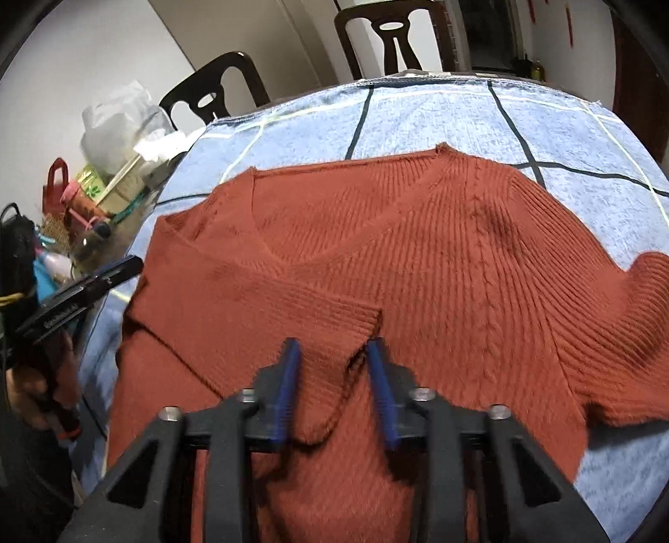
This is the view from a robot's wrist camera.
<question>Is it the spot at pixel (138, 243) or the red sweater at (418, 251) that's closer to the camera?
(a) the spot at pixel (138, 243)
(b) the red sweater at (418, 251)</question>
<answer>b</answer>
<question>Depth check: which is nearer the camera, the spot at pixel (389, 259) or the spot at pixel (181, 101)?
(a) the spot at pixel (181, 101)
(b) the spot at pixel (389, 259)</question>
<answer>b</answer>
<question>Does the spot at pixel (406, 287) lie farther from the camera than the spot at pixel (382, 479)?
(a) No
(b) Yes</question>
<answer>b</answer>
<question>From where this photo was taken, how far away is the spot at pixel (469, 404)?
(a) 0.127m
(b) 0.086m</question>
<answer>b</answer>
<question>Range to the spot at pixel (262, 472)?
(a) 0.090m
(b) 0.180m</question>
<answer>a</answer>
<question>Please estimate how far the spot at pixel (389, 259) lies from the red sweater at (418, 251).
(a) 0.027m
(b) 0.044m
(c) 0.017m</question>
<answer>c</answer>
